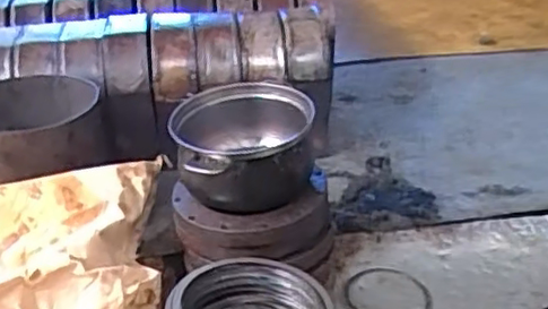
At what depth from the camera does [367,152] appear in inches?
62.55

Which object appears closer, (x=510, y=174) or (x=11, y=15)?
(x=510, y=174)

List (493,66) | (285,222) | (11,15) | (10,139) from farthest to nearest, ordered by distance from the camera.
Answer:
1. (493,66)
2. (11,15)
3. (10,139)
4. (285,222)

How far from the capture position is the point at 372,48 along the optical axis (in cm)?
261.7

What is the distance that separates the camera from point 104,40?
58.15 inches

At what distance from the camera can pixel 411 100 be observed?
193.0 cm

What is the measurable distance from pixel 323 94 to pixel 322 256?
52.7cm

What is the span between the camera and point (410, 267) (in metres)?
1.190

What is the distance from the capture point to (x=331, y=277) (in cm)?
116.6

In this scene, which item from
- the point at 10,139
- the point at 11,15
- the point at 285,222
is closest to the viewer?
the point at 285,222

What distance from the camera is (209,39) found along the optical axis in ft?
4.890

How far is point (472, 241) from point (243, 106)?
457mm

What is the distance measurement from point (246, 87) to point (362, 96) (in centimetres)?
78.5

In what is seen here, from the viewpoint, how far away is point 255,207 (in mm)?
1072

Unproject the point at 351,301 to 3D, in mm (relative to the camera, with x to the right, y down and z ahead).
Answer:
(122, 231, 1136)

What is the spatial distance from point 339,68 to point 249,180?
104.6cm

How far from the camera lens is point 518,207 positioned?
143.0 centimetres

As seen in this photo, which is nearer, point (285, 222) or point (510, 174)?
point (285, 222)

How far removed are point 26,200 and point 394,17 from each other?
1.954 m

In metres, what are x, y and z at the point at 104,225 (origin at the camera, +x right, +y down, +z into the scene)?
(-0.250, 0.105, 1.047)

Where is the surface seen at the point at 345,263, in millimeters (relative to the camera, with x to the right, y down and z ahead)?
(117, 180, 1198)

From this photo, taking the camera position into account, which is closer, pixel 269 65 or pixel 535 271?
pixel 535 271

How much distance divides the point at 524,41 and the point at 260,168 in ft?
5.544
